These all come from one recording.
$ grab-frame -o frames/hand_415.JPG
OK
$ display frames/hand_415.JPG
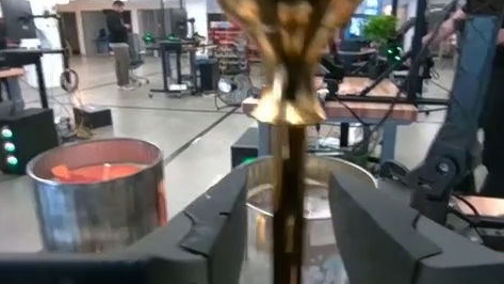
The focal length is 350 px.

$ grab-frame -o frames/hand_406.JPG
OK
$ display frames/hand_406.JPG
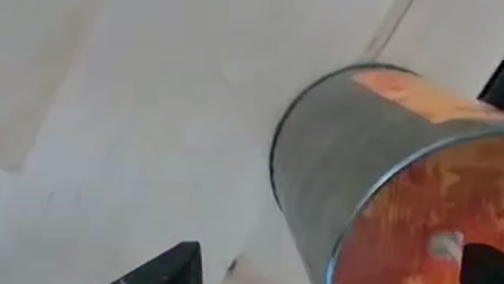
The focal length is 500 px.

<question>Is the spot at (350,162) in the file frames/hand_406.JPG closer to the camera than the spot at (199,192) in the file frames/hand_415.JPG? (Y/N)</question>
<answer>Y</answer>
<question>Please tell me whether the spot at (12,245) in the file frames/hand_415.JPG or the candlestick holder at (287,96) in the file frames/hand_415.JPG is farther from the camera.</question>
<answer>The spot at (12,245) in the file frames/hand_415.JPG</answer>
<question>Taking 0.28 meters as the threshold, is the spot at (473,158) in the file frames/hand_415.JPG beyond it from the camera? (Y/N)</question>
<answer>Y</answer>
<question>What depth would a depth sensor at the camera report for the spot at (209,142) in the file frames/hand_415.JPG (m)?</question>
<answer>3.6 meters</answer>
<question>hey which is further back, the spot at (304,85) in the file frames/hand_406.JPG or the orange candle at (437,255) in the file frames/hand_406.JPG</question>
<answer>The spot at (304,85) in the file frames/hand_406.JPG</answer>
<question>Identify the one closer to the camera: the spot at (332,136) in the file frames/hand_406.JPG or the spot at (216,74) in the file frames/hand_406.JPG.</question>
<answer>The spot at (332,136) in the file frames/hand_406.JPG</answer>
